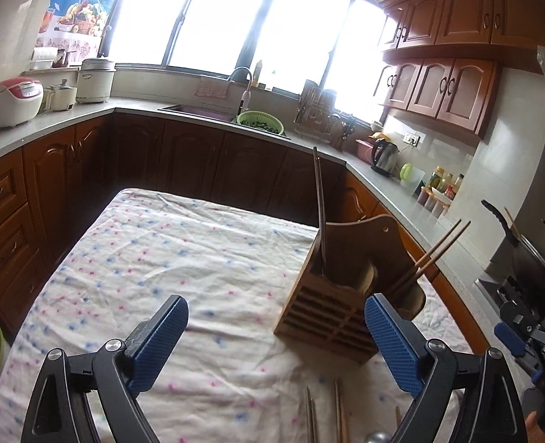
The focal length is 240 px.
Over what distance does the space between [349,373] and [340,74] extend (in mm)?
2119

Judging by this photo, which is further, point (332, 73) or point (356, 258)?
point (332, 73)

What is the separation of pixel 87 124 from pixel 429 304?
1510 mm

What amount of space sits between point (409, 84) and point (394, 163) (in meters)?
0.569

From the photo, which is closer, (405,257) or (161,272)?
(405,257)

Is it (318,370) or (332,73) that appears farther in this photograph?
(332,73)

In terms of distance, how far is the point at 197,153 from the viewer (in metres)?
1.260

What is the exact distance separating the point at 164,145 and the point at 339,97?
1.466m

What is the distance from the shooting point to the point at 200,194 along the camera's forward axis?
139.4 cm

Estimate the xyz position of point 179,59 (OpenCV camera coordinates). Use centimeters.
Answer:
(-77.9, -136.6, 155.2)

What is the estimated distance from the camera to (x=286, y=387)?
22.4 cm

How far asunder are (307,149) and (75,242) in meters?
1.428

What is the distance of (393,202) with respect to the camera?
0.891 m

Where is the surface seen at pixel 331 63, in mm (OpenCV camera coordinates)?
(492, -1342, 1654)

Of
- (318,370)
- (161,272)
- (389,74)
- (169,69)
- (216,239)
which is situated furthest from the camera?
(169,69)

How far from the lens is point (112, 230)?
0.346 meters

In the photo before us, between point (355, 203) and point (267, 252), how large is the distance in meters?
0.841

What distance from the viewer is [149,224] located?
39.6 cm

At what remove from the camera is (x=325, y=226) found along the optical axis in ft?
0.863

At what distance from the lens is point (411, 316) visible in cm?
22.1

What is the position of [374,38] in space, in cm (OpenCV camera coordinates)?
(84.8, -155.0, 143.5)

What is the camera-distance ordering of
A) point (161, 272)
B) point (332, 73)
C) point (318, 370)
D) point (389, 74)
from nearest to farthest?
1. point (318, 370)
2. point (161, 272)
3. point (389, 74)
4. point (332, 73)

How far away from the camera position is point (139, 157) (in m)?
1.226
